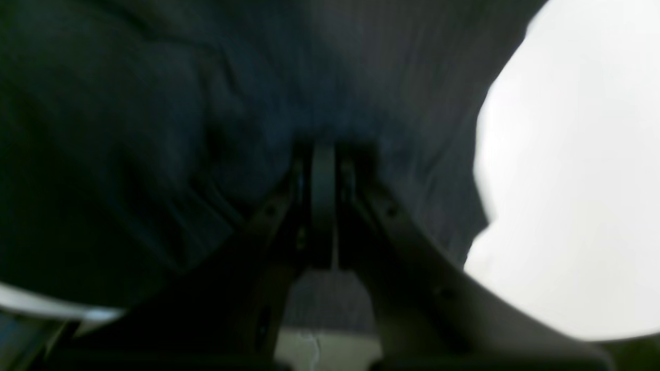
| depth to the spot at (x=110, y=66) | 0.12 meters |
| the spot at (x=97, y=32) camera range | 0.12 meters |
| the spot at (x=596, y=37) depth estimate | 0.13 meters |
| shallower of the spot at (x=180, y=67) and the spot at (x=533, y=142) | the spot at (x=180, y=67) |
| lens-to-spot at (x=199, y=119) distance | 0.13 meters |
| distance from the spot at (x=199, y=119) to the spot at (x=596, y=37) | 0.18 meters |
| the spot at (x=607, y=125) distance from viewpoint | 0.15 meters |
